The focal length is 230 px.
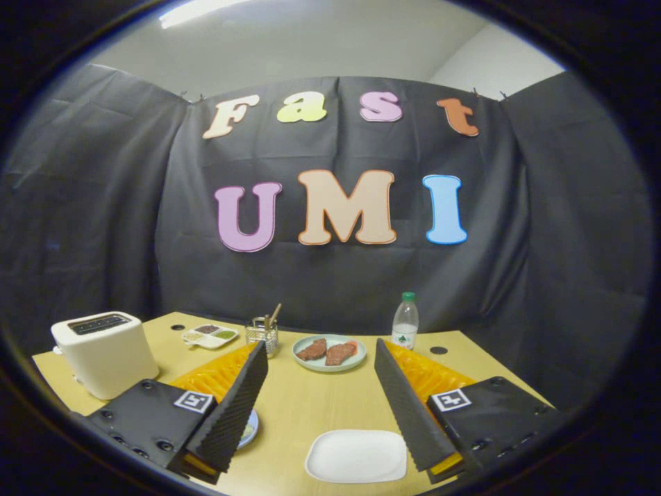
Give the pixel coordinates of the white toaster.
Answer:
(103, 353)

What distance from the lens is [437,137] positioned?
2.849 ft

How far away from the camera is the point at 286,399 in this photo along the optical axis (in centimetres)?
38.2

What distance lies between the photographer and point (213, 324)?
793 millimetres

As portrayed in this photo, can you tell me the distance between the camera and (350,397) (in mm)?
398

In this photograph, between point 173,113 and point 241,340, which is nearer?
point 241,340

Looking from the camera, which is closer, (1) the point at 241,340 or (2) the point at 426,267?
(1) the point at 241,340

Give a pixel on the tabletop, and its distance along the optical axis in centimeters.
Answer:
(295, 407), 35.6 centimeters

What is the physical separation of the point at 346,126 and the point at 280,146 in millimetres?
323

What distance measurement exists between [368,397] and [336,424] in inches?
4.71

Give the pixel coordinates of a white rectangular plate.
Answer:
[355,456]

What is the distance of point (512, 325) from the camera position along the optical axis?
733 millimetres

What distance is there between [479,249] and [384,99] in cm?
95.1

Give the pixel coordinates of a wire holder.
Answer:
[262, 334]

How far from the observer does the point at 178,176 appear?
947mm

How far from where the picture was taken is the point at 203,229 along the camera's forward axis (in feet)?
3.130

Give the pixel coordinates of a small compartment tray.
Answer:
(210, 336)

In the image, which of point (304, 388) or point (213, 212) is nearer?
point (304, 388)

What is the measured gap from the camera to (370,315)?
2.864 ft

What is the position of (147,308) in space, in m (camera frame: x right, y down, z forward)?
(-0.912, 0.336, 0.823)

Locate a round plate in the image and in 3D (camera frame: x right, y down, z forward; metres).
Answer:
(329,353), at (-0.002, 0.342, 0.584)

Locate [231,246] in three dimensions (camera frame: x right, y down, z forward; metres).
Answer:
(-0.439, -0.012, 0.946)

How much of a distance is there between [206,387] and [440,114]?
4.359 ft
